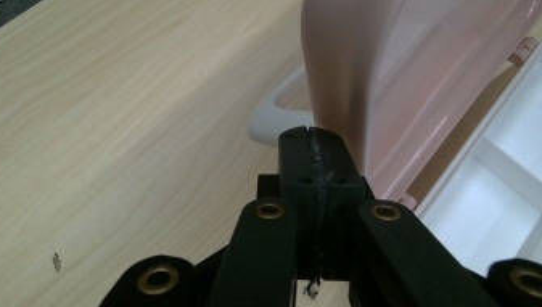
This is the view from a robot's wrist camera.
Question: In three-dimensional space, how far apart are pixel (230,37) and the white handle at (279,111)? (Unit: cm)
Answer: 9.6 cm.

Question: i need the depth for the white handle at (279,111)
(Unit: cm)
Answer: 33.5 cm.

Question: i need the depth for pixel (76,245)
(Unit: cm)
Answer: 29.3 cm.

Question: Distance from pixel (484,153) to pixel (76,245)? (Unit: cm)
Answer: 36.9 cm.

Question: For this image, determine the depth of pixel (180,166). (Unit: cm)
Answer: 31.7 cm.

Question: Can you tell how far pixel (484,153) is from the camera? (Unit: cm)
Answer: 32.0 cm.

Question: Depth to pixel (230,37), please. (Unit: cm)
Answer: 35.7 cm.

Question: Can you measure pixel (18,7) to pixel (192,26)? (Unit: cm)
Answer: 110.4 cm.

